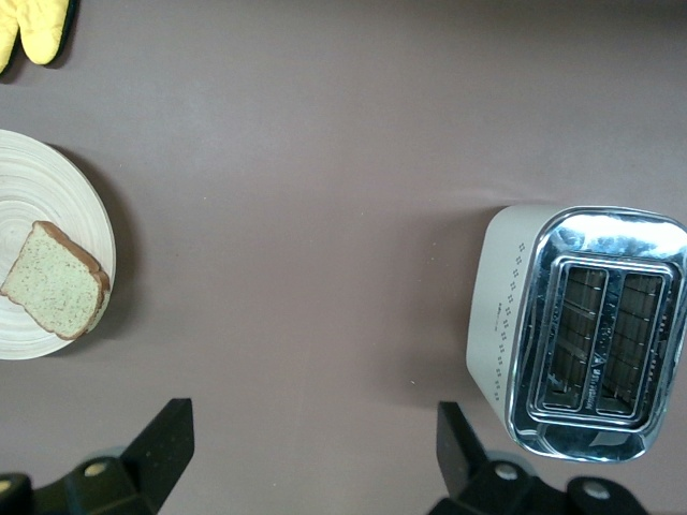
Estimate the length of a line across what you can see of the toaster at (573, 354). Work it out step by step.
Physical span ≈ 24.6 cm
Edge pixels: (562, 457), (590, 207)
Span in the image = √((590 − 562)² + (457 − 207)²) = 252 px
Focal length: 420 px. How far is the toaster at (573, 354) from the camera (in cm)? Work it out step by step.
Distance from the camera = focal length × physical span / span in the image = 420 × 24.6 / 252 = 41.0 cm
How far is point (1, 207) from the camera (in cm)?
56.1
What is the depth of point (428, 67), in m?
0.529
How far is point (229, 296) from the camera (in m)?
0.577
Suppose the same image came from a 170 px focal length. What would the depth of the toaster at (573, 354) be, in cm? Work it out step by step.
Distance from the camera = focal length × physical span / span in the image = 170 × 24.6 / 252 = 16.6 cm
